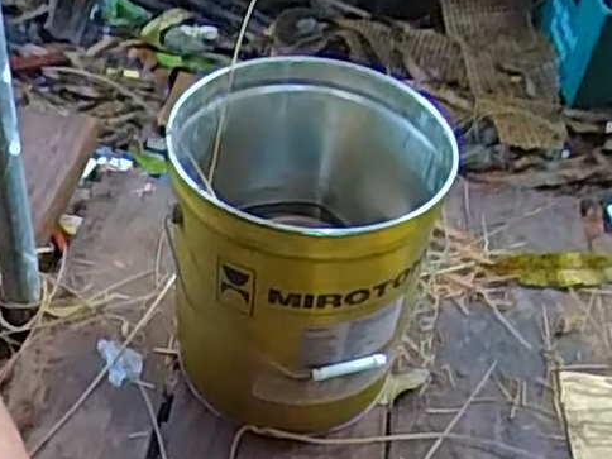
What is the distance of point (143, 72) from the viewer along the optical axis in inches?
77.82

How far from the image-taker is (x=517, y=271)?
49.21 inches

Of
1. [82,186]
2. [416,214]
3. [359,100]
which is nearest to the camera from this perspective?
[416,214]

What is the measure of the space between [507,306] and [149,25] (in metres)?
1.30

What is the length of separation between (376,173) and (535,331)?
33.2 centimetres

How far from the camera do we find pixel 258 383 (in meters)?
0.95

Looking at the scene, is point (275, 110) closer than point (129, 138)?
Yes

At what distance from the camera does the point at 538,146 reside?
6.294 ft

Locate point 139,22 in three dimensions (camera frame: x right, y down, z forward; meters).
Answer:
(-0.427, -0.534, 2.164)

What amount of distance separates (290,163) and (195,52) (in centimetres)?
108.8

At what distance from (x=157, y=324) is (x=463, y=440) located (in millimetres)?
410

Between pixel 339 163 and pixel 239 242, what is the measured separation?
29.6 cm

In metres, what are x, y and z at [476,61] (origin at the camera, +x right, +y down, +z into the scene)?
(0.427, -0.425, 2.187)

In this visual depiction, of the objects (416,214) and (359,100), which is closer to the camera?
(416,214)

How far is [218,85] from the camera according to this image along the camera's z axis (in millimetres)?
971

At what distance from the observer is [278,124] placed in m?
1.06

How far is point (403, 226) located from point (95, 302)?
510mm

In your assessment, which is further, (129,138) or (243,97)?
(129,138)

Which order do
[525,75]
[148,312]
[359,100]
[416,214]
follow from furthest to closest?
[525,75] → [148,312] → [359,100] → [416,214]

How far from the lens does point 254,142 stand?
1.08 metres

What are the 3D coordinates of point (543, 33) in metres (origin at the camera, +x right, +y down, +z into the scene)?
(0.588, -0.488, 2.168)

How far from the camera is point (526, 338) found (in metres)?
1.18

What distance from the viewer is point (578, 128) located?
6.501 feet
